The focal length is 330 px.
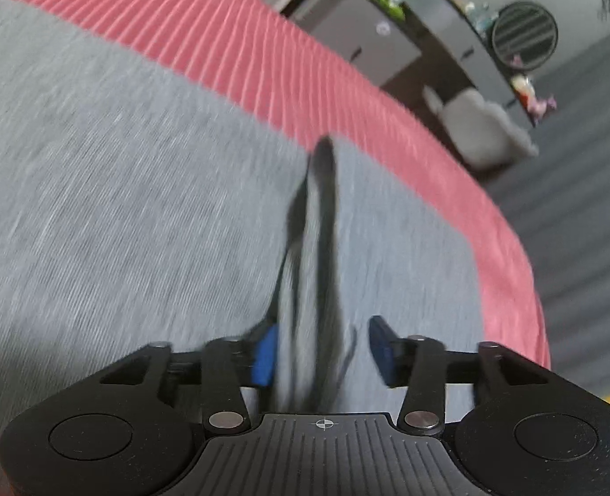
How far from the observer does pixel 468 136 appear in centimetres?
123.9

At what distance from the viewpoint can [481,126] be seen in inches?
46.51

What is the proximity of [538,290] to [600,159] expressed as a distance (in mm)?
705

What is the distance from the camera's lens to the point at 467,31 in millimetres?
1046

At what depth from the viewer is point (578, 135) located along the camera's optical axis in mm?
1161

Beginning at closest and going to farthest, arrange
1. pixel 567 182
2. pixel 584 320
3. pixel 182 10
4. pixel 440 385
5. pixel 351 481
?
pixel 351 481
pixel 440 385
pixel 182 10
pixel 584 320
pixel 567 182

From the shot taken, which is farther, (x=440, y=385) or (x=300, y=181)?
(x=300, y=181)

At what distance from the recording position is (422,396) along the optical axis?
0.228ft

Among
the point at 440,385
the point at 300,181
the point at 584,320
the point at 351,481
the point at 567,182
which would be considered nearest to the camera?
the point at 351,481

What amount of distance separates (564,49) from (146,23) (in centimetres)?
215.9

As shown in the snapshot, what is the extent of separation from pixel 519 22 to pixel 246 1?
1700 mm

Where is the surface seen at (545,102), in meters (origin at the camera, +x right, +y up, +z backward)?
(1.291, 0.802, -1.345)

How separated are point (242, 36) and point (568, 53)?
2099mm

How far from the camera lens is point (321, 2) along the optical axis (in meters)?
1.126

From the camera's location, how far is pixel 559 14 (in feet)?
3.533

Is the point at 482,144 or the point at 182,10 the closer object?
the point at 182,10

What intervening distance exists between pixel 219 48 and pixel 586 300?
4.595ft

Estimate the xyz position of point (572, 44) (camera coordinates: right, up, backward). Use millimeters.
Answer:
(1530, 1206, -1198)

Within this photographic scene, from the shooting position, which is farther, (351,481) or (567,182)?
(567,182)

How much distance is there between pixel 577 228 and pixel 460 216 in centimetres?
106.8

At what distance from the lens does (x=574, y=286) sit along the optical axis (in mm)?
1004

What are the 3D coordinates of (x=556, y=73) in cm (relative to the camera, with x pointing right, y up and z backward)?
(144.3, 103.1, -134.1)

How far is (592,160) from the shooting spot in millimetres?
1069
